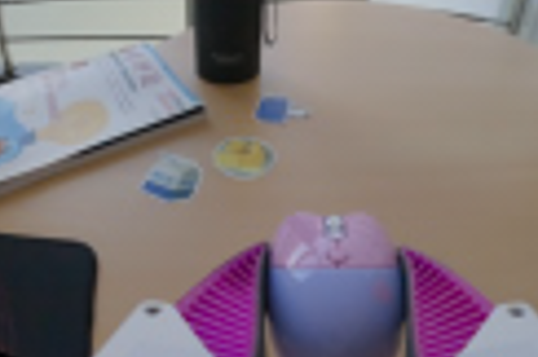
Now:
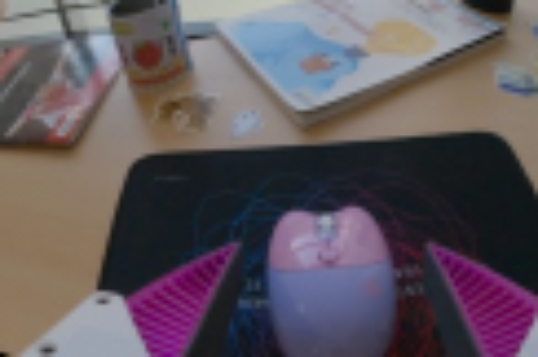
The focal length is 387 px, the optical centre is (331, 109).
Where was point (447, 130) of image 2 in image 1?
[49, 234]
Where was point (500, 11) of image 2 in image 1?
[232, 81]
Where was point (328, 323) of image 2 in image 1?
out of view
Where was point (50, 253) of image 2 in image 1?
out of view
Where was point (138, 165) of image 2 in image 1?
out of view
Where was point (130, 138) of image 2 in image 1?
out of view
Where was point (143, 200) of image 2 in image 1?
out of view
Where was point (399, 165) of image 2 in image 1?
out of view
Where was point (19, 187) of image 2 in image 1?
out of view
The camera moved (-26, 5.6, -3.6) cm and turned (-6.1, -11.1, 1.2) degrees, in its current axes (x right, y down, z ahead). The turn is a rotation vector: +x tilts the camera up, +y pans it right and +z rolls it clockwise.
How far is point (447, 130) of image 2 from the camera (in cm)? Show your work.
Match in image 1: (49, 234)
Lens distortion: too large to triangulate
Depth ≈ 30.5 cm
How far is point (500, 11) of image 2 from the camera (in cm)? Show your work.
Match in image 1: (232, 81)
Lens distortion: too large to triangulate
Depth ≈ 47.9 cm
